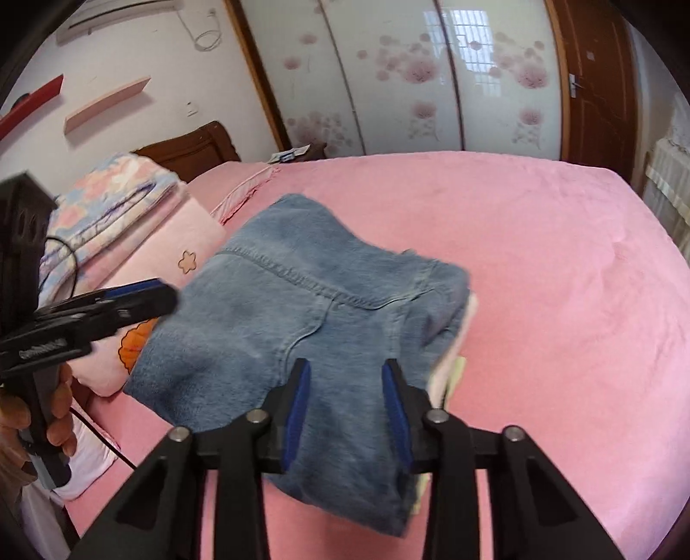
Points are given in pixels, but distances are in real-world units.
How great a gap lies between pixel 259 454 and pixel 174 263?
69.4 centimetres

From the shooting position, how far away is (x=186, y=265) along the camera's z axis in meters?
0.630

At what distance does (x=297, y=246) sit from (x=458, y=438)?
231 millimetres

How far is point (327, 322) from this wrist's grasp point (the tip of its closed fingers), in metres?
0.081

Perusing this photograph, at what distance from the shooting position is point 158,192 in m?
0.524

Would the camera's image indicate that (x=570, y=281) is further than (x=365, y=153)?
No

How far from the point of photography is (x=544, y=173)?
664mm

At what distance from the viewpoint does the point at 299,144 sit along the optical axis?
71.28 inches

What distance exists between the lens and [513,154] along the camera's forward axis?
4.072 feet

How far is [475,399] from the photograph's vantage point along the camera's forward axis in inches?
11.75

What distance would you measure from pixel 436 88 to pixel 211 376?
1.745 m

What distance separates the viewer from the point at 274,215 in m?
0.287

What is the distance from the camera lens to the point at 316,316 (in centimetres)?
21.1

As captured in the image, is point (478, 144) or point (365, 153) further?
point (365, 153)

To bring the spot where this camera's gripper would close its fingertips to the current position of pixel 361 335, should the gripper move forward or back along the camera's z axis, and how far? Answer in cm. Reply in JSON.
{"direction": "forward", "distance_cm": 6.8}

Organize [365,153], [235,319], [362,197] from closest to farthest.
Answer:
[235,319] → [362,197] → [365,153]

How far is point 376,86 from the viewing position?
127.4cm

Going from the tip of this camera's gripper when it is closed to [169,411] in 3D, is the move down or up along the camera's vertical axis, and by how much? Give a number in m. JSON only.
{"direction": "down", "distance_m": 0.052}

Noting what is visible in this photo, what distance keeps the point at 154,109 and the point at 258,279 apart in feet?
4.905

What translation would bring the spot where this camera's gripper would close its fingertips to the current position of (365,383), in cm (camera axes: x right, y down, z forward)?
(1.3, 2.3, 4.2)

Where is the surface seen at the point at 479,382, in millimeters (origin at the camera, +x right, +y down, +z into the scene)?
(183, 118, 312)

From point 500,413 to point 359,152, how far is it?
1859 millimetres

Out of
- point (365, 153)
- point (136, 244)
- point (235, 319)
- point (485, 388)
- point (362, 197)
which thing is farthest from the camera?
point (365, 153)

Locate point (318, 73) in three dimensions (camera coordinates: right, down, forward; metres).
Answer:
(-0.179, -1.494, 1.298)

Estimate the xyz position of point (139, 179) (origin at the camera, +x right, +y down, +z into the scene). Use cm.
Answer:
(-53.5, -30.2, 48.0)

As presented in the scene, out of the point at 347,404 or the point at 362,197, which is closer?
the point at 347,404

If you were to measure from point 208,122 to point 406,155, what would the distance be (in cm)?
121.6
